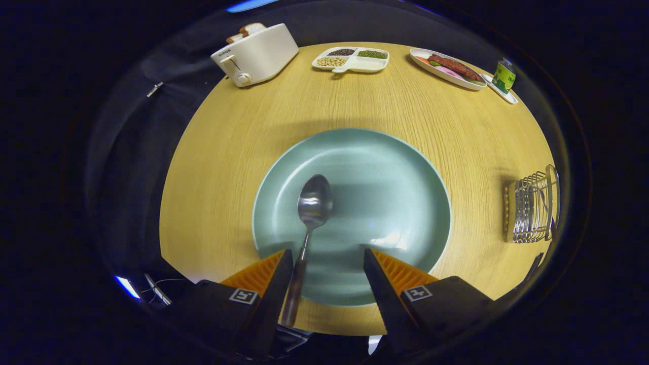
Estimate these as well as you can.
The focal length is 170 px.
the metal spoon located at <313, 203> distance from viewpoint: 16.6 centimetres
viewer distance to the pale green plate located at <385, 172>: 17.4 centimetres
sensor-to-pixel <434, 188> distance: 14.6 centimetres
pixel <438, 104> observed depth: 19.1 centimetres
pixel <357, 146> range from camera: 18.4 centimetres
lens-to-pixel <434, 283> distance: 6.6 centimetres
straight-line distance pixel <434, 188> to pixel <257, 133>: 26.1 centimetres
